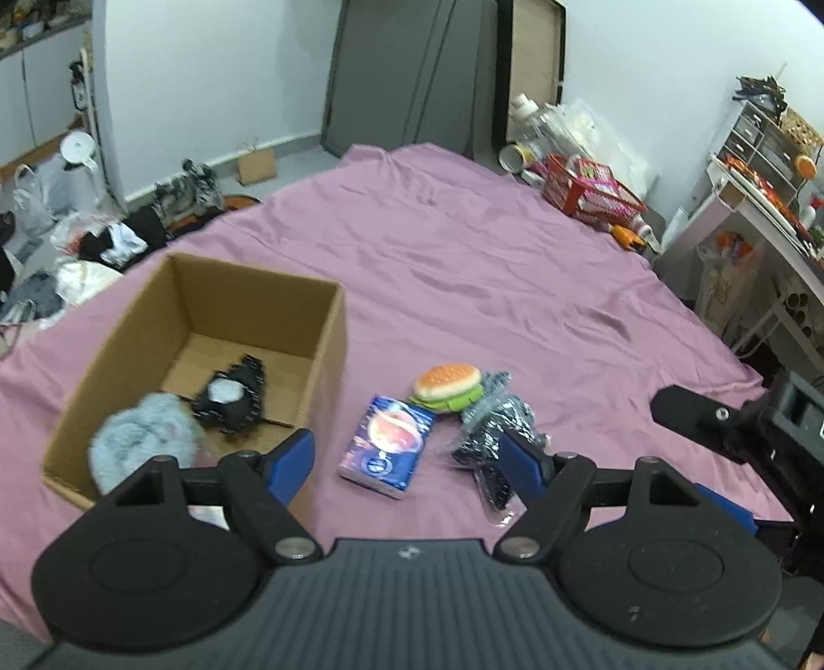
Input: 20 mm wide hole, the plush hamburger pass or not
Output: nope
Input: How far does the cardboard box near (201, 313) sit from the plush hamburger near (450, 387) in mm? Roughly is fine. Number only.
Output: 211
